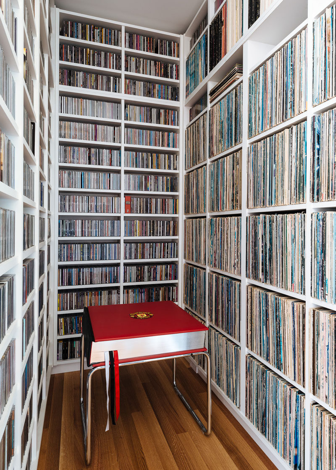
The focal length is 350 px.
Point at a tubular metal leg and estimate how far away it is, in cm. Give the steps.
Location: (208, 395)
Opposite edges: (190, 355), (206, 434)
Size in pixels = sqrt((206 - 190)**2 + (434 - 355)**2) = 81 px
True size ~ 36.5 cm
Depth = focal length * true size / size in pixels = 350 * 36.5 / 81 = 157.7 cm
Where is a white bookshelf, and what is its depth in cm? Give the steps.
Location: (121, 147)
Opposite edges: (75, 369), (121, 25)
Size in pixels = sqrt((121 - 75)**2 + (369 - 25)**2) = 347 px
True size ~ 226.9 cm
Depth = focal length * true size / size in pixels = 350 * 226.9 / 347 = 228.9 cm
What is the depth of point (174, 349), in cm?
139.8
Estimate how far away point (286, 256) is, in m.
1.327
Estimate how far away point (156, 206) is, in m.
2.409
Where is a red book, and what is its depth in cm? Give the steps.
Location: (140, 331)
Opposite edges: (82, 332), (207, 329)
Size in pixels = sqrt((207 - 82)**2 + (332 - 329)**2) = 125 px
True size ~ 49.9 cm
Depth = focal length * true size / size in pixels = 350 * 49.9 / 125 = 139.7 cm
